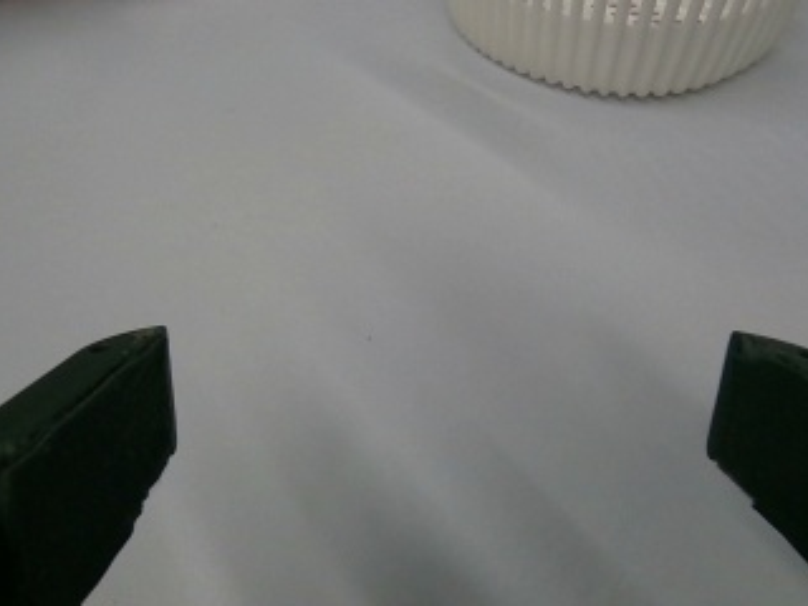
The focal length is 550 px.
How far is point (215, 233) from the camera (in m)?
0.202
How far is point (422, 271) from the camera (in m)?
0.180
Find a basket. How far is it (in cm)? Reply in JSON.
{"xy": [624, 41], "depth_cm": 19.8}
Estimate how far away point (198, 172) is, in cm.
22.4
